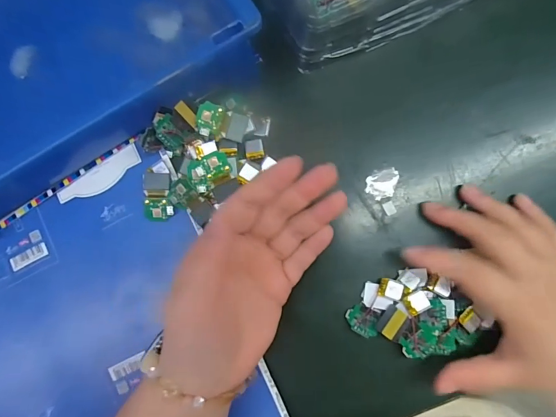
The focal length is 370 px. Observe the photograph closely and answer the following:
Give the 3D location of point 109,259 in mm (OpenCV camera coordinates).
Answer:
(-137, 42, 302)

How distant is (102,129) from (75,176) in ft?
0.146

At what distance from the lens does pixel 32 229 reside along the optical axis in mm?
307

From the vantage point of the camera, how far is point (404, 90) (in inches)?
12.15

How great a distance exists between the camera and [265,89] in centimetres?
30.6

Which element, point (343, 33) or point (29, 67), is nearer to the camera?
point (343, 33)

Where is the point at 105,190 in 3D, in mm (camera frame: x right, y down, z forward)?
(-142, -15, 307)

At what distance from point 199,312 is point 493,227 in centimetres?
20.3

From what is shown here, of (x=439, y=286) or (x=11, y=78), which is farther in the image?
(x=11, y=78)

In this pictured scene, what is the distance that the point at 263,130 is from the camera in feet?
0.986

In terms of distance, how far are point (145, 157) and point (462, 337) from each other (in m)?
0.280

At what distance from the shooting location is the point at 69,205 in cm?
30.7

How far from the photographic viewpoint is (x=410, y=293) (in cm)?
27.7

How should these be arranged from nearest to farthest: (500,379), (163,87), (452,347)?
(500,379) → (452,347) → (163,87)

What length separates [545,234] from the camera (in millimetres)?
262

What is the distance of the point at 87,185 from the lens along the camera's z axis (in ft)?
1.010

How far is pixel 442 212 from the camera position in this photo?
278mm

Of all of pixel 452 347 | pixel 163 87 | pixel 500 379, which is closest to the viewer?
pixel 500 379

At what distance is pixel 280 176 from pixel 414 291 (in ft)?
0.460

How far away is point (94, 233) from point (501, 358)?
313mm

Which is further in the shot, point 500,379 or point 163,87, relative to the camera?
point 163,87

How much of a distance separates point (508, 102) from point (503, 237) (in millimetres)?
123

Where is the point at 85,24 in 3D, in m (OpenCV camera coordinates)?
(-0.168, -0.161, 0.324)
